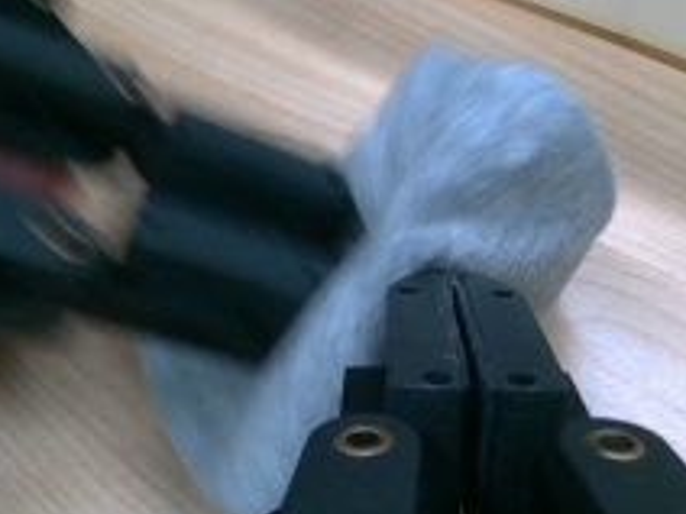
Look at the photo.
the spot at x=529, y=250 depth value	101 mm.
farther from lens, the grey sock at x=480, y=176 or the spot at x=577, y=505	The grey sock at x=480, y=176.
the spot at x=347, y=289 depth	97 mm.
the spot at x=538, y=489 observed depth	72 mm.
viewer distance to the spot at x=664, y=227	154 mm.
